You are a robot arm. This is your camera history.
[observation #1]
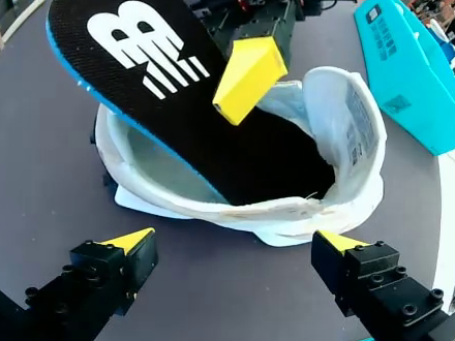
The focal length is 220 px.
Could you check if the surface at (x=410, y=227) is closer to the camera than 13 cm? no
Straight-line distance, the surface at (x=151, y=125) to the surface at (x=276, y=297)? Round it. Looks like 22 cm.
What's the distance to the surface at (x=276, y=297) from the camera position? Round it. 20 cm, roughly.
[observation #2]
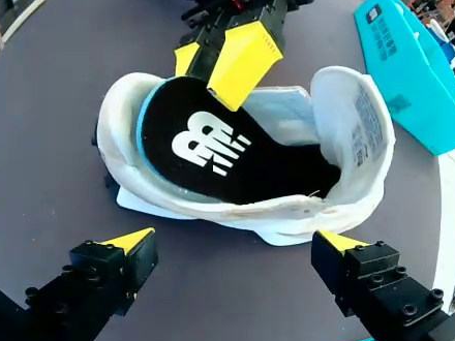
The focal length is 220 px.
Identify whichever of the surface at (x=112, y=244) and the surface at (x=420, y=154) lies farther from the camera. The more distant is the surface at (x=420, y=154).
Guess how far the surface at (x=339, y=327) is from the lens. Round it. Its depth is about 21 cm.
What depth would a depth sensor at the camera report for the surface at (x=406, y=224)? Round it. 28 cm or so.
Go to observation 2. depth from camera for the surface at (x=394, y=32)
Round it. 26 cm or so.
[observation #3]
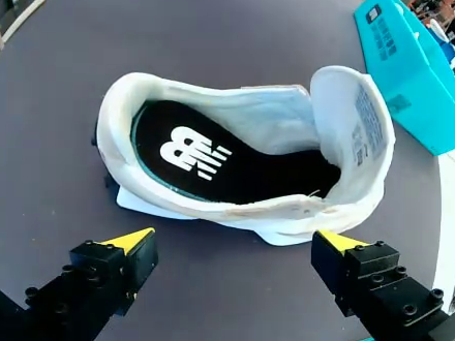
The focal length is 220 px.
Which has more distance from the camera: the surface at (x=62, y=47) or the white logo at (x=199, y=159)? Probably the surface at (x=62, y=47).
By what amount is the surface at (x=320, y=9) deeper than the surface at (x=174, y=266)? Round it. I'd say 18 cm.
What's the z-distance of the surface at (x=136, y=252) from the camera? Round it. Its depth is about 8 cm.
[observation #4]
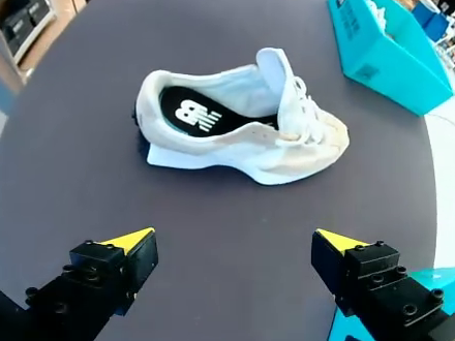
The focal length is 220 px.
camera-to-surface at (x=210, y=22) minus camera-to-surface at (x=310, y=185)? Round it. My estimate is 6 cm.
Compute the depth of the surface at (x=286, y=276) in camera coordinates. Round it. The camera is 27 cm from the surface at (x=286, y=276).
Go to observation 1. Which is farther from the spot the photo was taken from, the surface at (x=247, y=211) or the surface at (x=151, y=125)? That's the surface at (x=247, y=211).
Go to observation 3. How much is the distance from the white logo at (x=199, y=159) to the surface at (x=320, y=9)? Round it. Somewhere around 49 cm.
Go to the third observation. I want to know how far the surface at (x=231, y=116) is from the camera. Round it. Close to 15 cm.
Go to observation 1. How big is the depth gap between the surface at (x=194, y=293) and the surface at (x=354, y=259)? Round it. Estimated 12 cm.
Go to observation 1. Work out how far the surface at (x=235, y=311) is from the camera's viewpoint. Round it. Roughly 19 cm from the viewpoint.
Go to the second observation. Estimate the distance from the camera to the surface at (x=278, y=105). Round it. About 14 cm from the camera.
